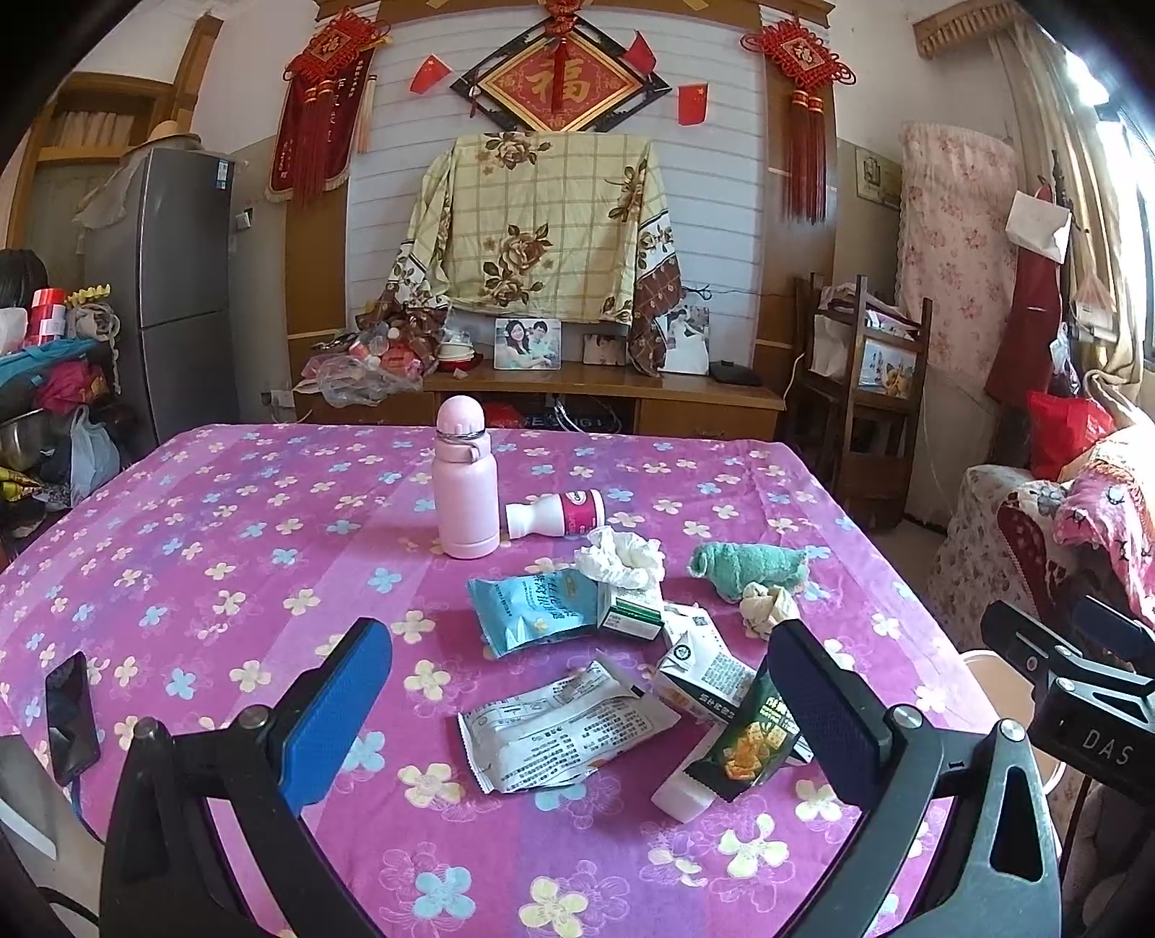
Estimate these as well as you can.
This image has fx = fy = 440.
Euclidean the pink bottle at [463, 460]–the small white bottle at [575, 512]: 14.1 centimeters
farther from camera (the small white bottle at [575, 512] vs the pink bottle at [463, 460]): the small white bottle
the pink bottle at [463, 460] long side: 17.1 centimeters
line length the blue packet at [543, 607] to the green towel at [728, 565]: 17.6 centimeters
